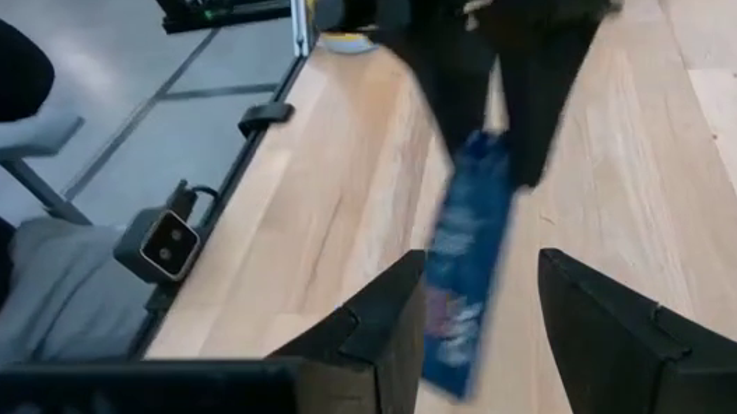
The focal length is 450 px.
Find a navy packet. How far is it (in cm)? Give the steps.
Location: (473, 216)
Edge pixels: (434, 384), (490, 135)
Size in pixels = √((490 - 434)² + (384 - 135)²) = 255 px
Actual size ≈ 10.0 cm
Depth = focal length × actual size / size in pixels = 450 × 10.0 / 255 = 17.6 cm
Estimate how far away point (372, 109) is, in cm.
47.0
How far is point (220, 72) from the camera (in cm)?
229.9
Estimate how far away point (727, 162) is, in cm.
33.8
